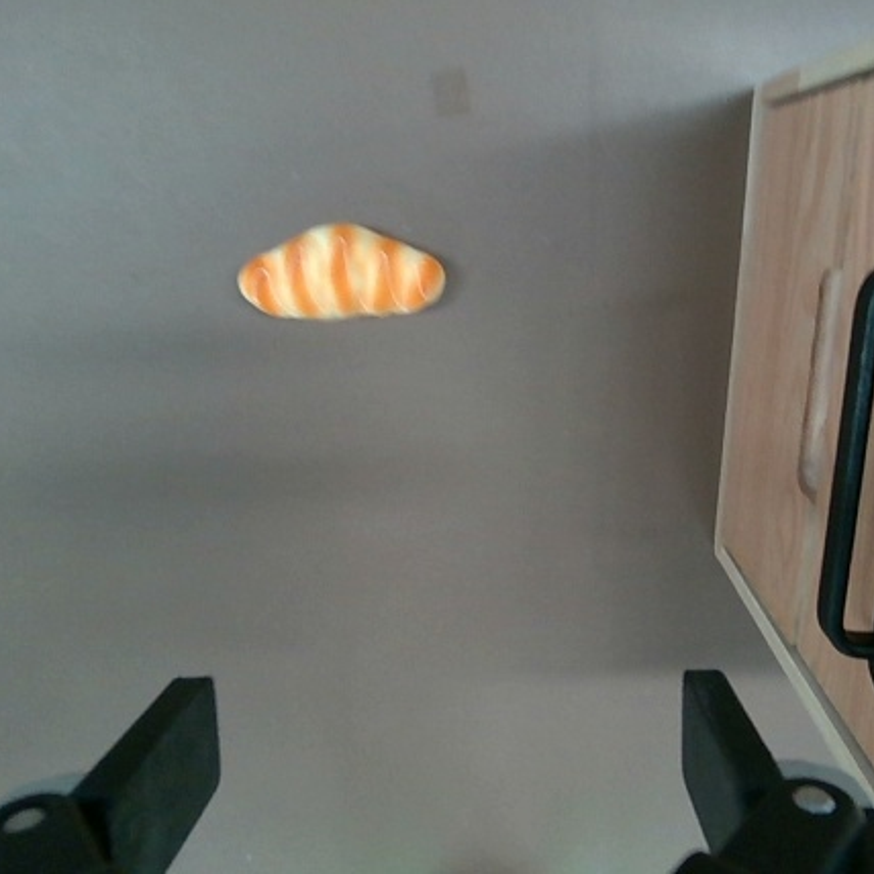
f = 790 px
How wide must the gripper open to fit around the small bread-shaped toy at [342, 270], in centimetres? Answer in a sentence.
The real-world width of the small bread-shaped toy at [342, 270] is close to 6.2 centimetres.

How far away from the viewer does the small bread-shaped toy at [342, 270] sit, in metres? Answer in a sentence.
The small bread-shaped toy at [342, 270] is at a depth of 0.518 metres.

